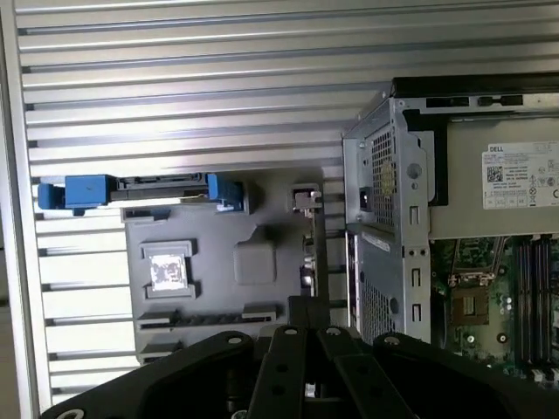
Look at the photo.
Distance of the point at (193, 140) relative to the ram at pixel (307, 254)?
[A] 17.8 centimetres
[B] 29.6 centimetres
[A] 17.8 centimetres
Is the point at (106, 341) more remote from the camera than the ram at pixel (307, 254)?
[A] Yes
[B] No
[A] Yes
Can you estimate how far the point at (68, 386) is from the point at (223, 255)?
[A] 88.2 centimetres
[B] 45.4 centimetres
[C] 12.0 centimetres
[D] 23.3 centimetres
[D] 23.3 centimetres
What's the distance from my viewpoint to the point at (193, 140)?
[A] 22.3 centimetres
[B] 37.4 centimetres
[B] 37.4 centimetres
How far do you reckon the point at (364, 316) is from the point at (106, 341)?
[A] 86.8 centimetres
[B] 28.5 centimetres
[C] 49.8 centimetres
[B] 28.5 centimetres
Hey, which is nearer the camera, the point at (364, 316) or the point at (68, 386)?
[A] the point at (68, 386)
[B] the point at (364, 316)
[B] the point at (364, 316)
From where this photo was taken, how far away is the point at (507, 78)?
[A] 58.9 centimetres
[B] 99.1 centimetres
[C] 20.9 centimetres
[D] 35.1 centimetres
[C] 20.9 centimetres
